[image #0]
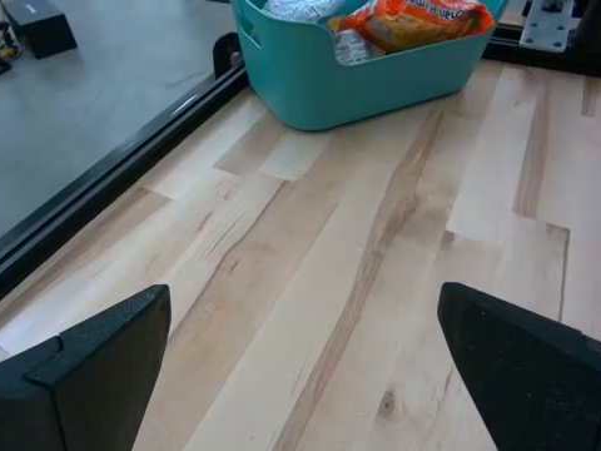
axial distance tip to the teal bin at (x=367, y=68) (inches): 12
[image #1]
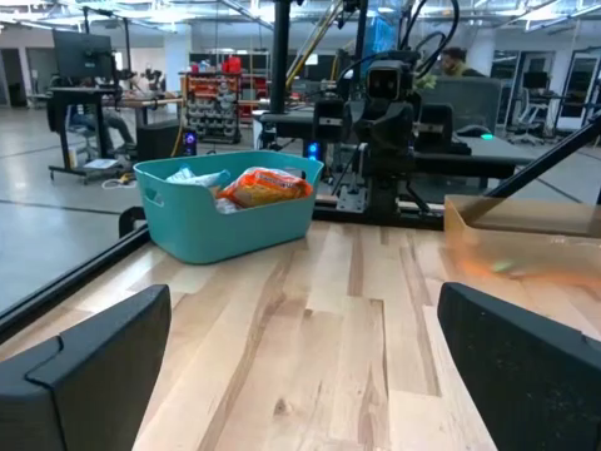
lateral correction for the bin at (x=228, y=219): left
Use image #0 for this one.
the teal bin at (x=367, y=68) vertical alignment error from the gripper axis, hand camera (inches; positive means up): 3
